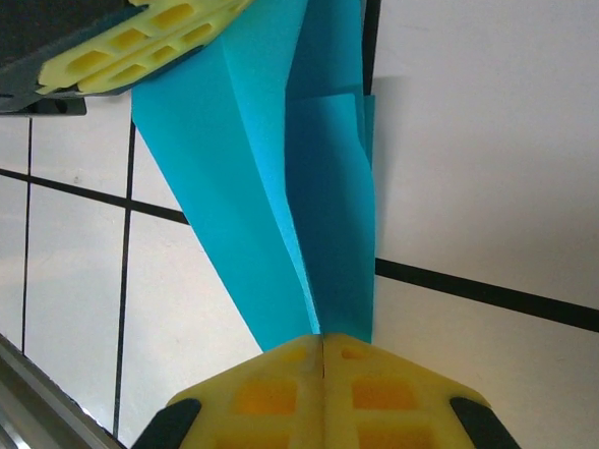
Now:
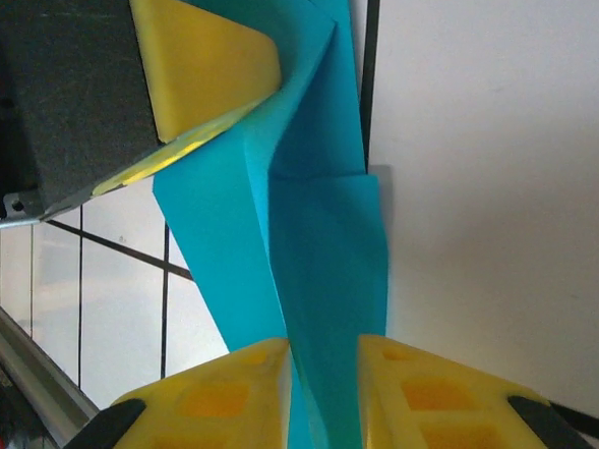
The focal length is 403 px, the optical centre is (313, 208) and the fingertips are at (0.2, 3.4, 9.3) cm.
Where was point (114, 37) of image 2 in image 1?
out of view
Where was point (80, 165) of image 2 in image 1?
[21, 23]
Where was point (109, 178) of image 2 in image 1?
[61, 52]
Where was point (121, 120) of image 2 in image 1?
out of view
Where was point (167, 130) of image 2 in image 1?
out of view
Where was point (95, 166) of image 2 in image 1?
[40, 26]
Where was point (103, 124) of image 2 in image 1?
out of view
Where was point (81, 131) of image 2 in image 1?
out of view
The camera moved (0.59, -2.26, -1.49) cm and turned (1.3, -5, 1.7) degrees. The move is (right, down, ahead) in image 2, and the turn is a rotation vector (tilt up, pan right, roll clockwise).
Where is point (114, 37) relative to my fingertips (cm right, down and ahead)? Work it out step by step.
Same point in image 1: out of view, so can't triangulate
Estimated depth ≈ 8.8 cm
Right of the camera = (x - centre x) · depth / focal length = (114 - 313) · 8.8 / 403 = -4.3 cm
Down from the camera = (y - centre y) · depth / focal length = (37 - 208) · 8.8 / 403 = -3.7 cm
From the fingertips = (right, down, depth) - fingertips = (-4.3, -3.7, 8.8) - (0.2, 3.4, 9.3) = (-4.5, -7.1, -0.5) cm
Is that point where the fingertips would close? no
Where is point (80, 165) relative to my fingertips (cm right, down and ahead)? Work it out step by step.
Same point in image 1: (21, 23)
Lens distortion: small
Corrected for the turn = (21, 23) rotated by (-1.3, 5, -1.7) degrees = (69, 52)
Shift in y = 52 - 165 = -113 px
Pixels from centre = 52 - 208 = -156 px
Depth = (focal length · move down - pixels from centre · move ahead) / shift = (403 · (-2.26) - (-156) · (-1.49)) / (-113) = (-910.78 - 232.44) / (-113) = -1143.22 / (-113) = 10.1 cm
Right of the camera = (x - centre x) · depth / focal length = (80 - 313) · 10.1 / 403 = -5.8 cm
Down from the camera = (y - centre y) · depth / focal length = (165 - 208) · 10.1 / 403 = -1.1 cm
From the fingertips = (right, down, depth) - fingertips = (-5.8, -1.1, 10.1) - (0.2, 3.4, 9.3) = (-6.0, -4.5, 0.8) cm
Is that point where the fingertips would close? no
